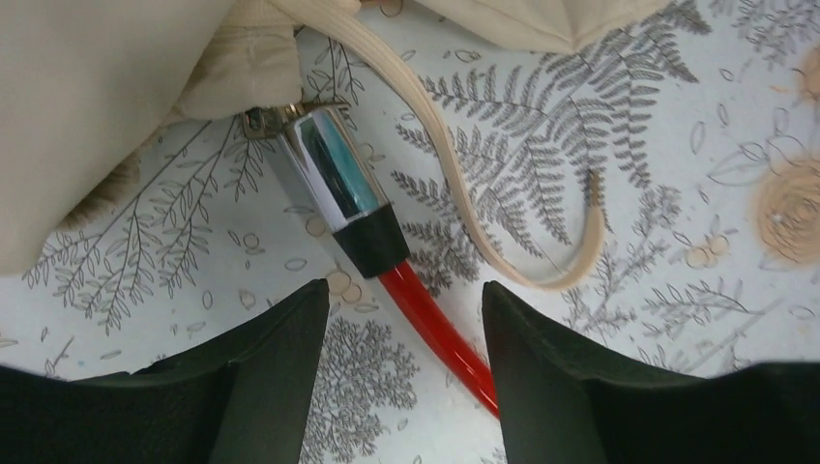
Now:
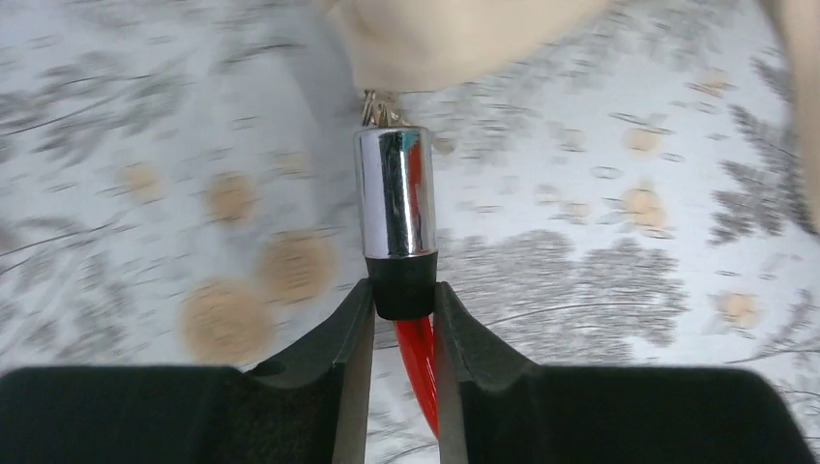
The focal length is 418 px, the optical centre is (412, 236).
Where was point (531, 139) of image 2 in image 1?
[211, 254]
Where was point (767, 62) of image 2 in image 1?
[401, 129]
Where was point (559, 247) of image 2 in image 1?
hidden
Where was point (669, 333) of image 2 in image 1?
[408, 394]
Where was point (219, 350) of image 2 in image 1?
out of view
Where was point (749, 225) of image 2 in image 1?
[444, 277]
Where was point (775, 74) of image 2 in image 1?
[412, 139]
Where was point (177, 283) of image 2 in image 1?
out of view
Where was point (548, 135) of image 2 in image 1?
[226, 246]
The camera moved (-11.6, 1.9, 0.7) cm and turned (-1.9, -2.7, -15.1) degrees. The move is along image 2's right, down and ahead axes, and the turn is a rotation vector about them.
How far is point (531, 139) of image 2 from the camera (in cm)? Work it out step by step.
Match in image 1: (211, 254)
Lens distortion: small
Corrected for the turn = (211, 254) rotated by (1.9, 2.7, 15.1) degrees = (238, 191)
Disparity in x = 238 − 531 = -293 px
Pixels from centre = 238 − 412 = -174 px
Depth = (focal length × move right − pixels from centre × move ahead) / disparity = (418 × (-11.6) − (-174) × 0.7) / (-293) = (-4848.8 − (-121.8)) / (-293) = -4727 / (-293) = 16.1 cm
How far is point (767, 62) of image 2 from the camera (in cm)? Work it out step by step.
Match in image 1: (401, 129)
Lens distortion: small
Corrected for the turn = (401, 129) rotated by (1.9, 2.7, 15.1) degrees = (451, 118)
Disparity in x = 451 − 767 = -316 px
Pixels from centre = 451 − 412 = 39 px
Depth = (focal length × move right − pixels from centre × move ahead) / disparity = (418 × (-11.6) − 39 × 0.7) / (-316) = (-4848.8 − 27.3) / (-316) = -4876.1 / (-316) = 15.4 cm
